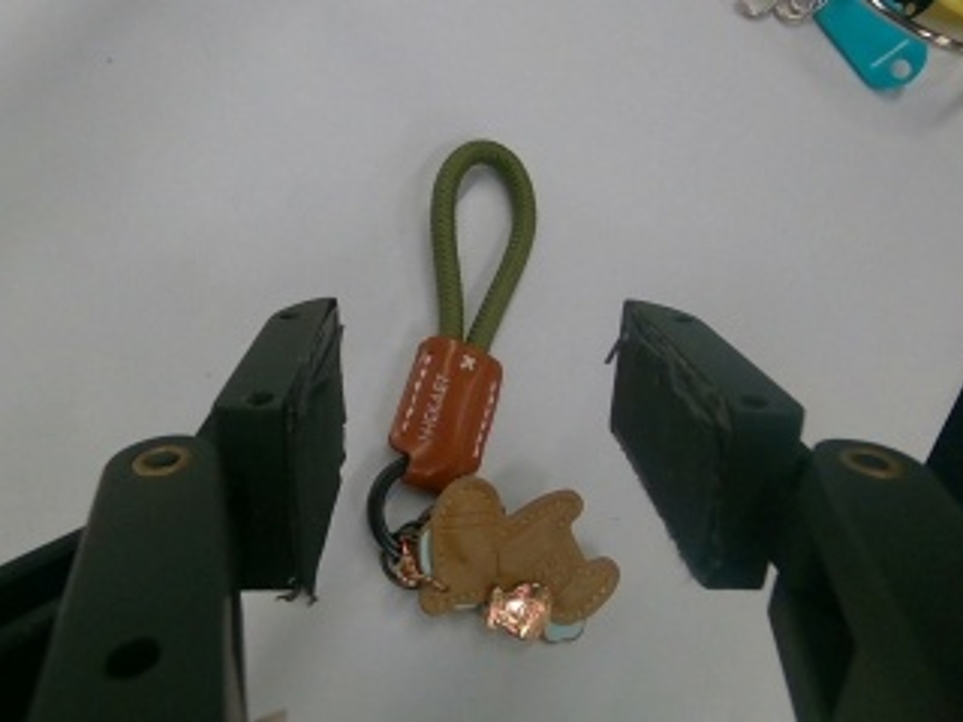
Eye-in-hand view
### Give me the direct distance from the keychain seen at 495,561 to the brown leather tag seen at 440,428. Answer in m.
About 0.04 m apart.

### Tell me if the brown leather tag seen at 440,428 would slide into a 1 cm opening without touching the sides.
Nope.

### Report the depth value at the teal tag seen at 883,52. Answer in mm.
It's about 234 mm away.

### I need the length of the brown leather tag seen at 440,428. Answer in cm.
around 4 cm

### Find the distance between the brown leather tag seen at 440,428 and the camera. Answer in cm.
Maybe 17 cm.

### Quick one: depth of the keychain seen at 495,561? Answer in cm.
17 cm from the camera.

